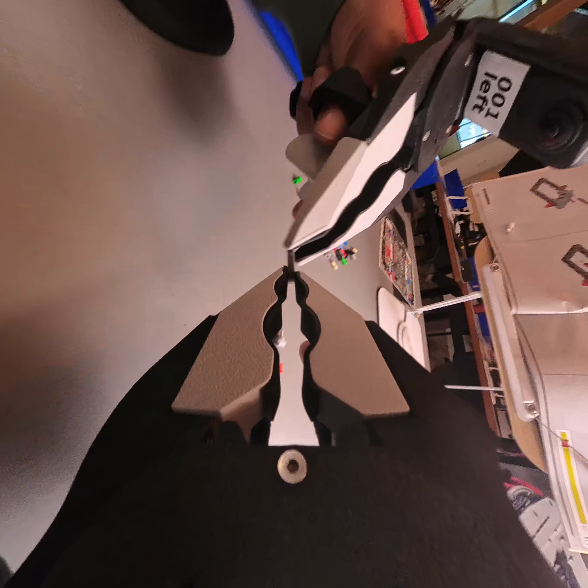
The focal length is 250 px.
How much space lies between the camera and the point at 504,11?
4.135m

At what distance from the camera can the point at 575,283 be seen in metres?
0.324

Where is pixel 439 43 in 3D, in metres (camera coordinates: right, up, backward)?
(0.071, 0.122, -0.120)

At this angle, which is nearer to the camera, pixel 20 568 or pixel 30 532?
pixel 20 568

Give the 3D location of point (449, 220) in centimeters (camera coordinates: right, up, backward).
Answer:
(109.2, 51.6, -173.7)

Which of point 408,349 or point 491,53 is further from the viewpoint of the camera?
point 408,349

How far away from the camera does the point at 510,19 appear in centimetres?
391.1

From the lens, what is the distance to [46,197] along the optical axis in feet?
0.410

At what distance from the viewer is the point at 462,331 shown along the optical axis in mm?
1594

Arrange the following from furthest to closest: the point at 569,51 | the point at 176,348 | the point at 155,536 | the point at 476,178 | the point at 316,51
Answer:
the point at 476,178 > the point at 316,51 > the point at 569,51 > the point at 176,348 > the point at 155,536

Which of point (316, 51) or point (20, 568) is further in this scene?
point (316, 51)

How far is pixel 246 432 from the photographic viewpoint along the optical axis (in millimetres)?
75

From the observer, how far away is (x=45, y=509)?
0.343 feet

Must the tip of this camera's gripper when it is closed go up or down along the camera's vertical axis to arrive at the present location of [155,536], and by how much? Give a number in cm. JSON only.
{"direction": "down", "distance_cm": 5.5}

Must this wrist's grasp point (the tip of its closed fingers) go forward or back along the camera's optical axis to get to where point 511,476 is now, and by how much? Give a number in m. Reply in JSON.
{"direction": "forward", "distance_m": 0.256}

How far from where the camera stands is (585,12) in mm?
3385

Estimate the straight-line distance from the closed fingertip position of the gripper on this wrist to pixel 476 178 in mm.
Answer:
5790

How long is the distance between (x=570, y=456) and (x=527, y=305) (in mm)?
176

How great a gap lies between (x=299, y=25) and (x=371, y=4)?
5.7 cm

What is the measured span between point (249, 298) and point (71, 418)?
10.3 centimetres

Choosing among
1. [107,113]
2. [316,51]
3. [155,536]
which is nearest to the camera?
[155,536]

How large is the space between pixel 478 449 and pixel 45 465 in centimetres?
16.3

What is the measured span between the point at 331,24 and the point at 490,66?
10.6cm

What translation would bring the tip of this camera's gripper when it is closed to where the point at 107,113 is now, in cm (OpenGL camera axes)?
(-11.7, 9.9, -0.2)

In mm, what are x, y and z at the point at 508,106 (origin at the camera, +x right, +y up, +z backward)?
(127, 111, -146)

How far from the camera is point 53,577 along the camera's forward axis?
3.8 centimetres

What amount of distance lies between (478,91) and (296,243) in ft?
0.508
